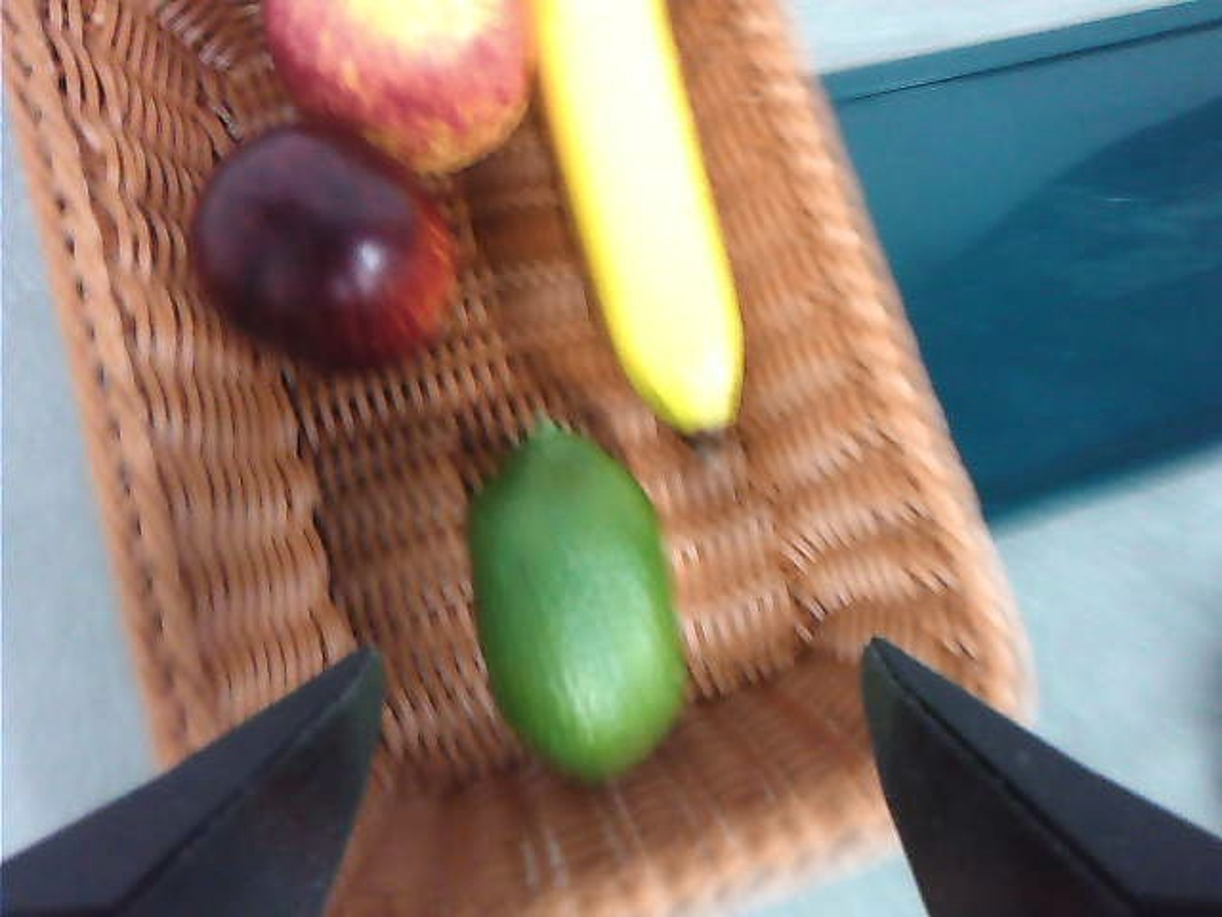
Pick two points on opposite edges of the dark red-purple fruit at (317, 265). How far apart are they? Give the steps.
True size ≈ 5.1 cm
Edge pixels: (281, 348), (367, 156)
Size in the image = √((367 − 281)² + (348 − 156)²) = 210 px
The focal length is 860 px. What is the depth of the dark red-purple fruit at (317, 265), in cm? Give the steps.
Distance from the camera = focal length × true size ÷ size in the image = 860 × 5.1 ÷ 210 = 20.9 cm
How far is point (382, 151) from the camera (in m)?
0.22
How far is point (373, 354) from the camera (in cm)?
22.3
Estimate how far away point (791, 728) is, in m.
0.23
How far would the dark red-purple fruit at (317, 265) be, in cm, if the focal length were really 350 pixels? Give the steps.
Distance from the camera = focal length × true size ÷ size in the image = 350 × 5.1 ÷ 210 = 8.5 cm
